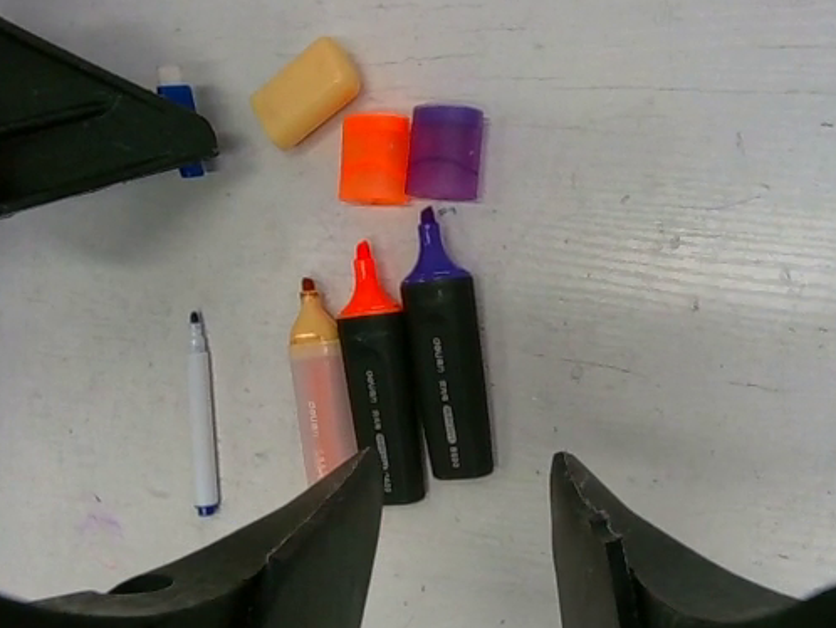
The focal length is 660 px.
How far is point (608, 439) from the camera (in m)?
0.238
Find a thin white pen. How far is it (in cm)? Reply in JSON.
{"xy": [202, 412], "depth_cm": 28.6}
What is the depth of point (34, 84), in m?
0.210
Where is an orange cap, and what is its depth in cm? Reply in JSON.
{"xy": [375, 135], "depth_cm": 23.5}
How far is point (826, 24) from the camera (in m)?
0.203
